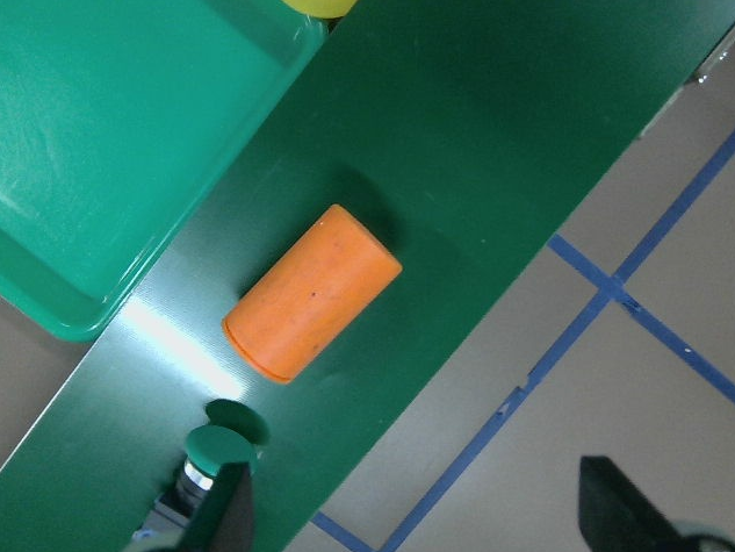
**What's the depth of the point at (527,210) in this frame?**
27 cm

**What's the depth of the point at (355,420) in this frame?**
28 cm

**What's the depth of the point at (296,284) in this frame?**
25 cm

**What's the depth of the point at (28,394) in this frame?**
36 cm

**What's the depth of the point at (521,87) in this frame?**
26 cm

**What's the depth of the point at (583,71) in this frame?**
26 cm

